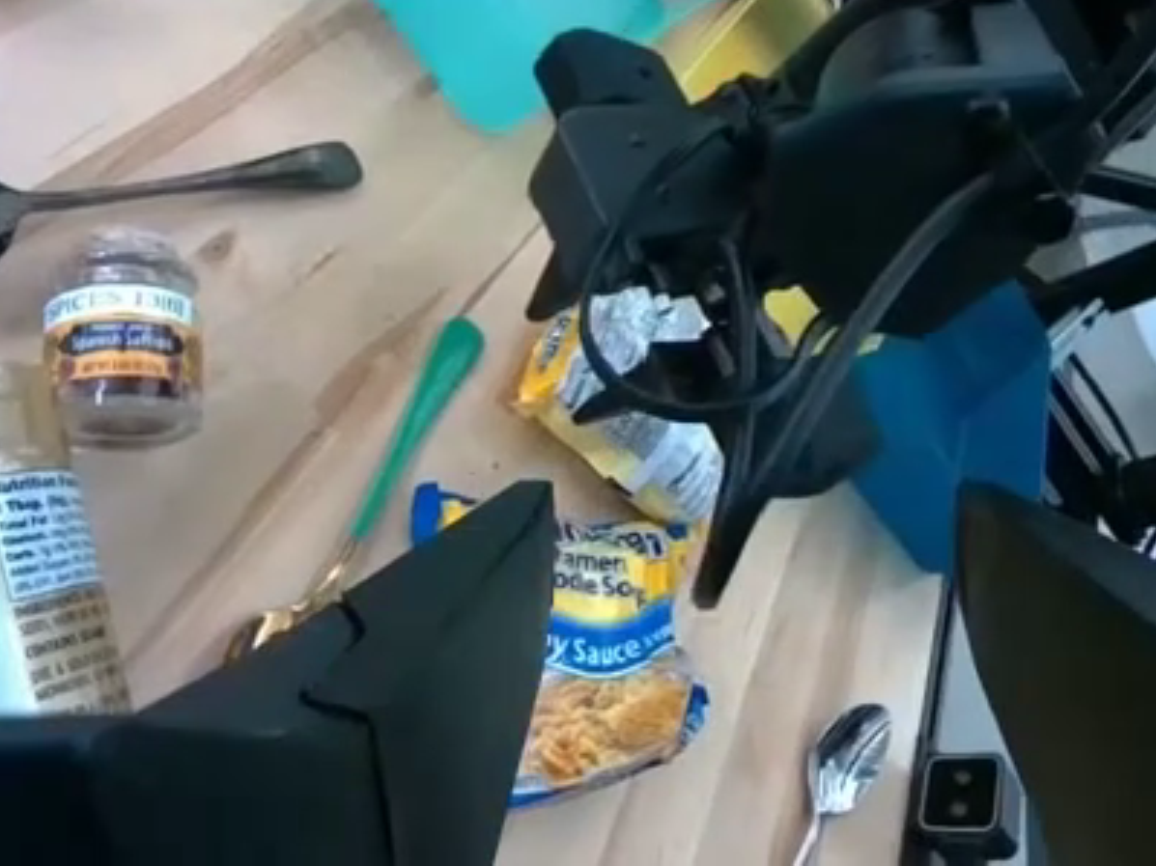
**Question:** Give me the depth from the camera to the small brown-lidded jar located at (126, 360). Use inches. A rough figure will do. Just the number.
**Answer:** 10

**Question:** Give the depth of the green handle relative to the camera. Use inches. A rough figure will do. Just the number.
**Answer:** 15

